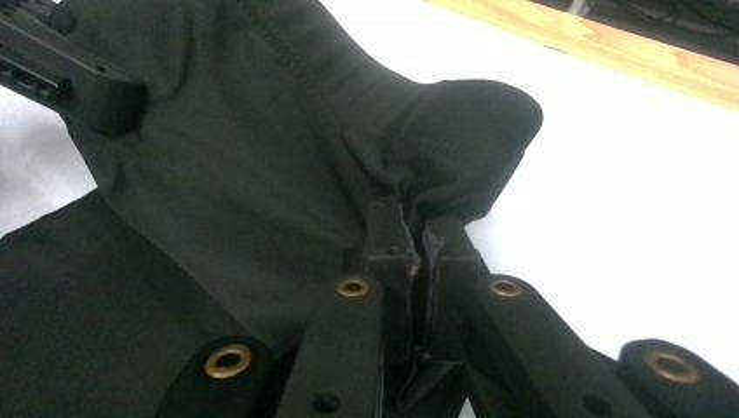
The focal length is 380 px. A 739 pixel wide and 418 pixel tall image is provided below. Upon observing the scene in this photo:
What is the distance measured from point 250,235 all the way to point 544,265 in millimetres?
133

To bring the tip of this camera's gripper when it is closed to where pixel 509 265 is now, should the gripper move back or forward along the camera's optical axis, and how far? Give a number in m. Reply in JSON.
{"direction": "forward", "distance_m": 0.062}

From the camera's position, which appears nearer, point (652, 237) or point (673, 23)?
point (652, 237)

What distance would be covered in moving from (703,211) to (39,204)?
1.117 ft

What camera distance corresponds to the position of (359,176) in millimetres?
105

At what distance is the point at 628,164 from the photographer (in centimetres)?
21.4

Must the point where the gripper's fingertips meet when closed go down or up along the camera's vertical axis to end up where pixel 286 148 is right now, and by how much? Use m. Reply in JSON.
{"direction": "up", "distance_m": 0.025}

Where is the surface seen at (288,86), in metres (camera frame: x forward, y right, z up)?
(0.119, -0.025, 0.038)

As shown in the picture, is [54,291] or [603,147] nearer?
[54,291]

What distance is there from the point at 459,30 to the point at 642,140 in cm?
15.1

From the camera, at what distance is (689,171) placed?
0.211 m

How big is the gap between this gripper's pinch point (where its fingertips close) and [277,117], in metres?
0.052

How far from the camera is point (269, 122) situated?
0.392 ft

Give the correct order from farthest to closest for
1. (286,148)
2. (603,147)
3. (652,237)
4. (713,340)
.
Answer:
(603,147) > (652,237) > (713,340) > (286,148)

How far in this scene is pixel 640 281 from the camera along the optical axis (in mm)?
171

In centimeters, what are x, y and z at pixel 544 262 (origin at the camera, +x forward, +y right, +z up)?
(17.7, 8.2, -2.5)

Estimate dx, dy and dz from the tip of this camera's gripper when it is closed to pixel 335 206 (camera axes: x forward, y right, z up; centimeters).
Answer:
(-0.4, -1.8, 0.7)

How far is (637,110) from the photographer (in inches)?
9.55

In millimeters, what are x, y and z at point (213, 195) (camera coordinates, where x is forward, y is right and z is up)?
(122, -50, 4)

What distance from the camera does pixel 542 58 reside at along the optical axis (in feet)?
0.899

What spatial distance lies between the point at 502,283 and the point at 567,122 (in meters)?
0.205

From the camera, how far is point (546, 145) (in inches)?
8.72

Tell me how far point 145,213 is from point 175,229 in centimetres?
1.3

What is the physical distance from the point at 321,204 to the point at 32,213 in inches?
6.85

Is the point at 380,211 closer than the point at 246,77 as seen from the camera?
Yes

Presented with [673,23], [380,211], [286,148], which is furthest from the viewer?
[673,23]

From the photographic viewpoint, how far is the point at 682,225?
7.43 inches
